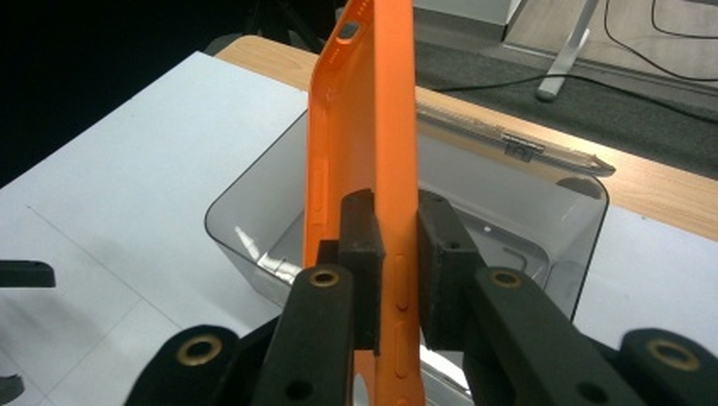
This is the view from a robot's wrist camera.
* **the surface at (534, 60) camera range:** 157 centimetres
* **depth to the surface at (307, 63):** 55 centimetres
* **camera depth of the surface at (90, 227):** 37 centimetres
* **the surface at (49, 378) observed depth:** 29 centimetres
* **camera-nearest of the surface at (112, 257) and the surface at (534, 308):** the surface at (534, 308)
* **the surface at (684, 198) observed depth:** 37 centimetres
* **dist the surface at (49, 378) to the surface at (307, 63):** 47 centimetres
